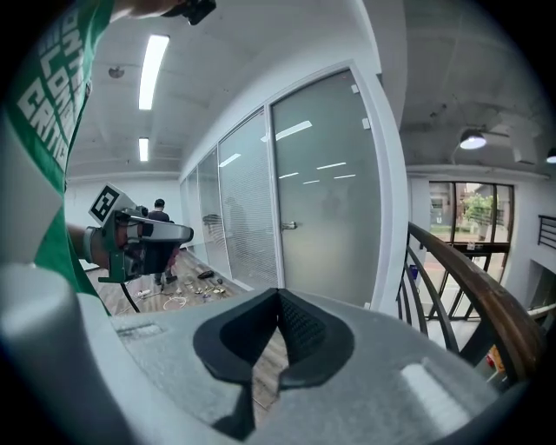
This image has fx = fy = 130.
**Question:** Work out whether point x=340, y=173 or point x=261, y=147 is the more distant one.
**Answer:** point x=261, y=147

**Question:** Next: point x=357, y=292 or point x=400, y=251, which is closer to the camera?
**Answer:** point x=400, y=251

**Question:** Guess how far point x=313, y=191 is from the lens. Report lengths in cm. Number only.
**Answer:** 104.2

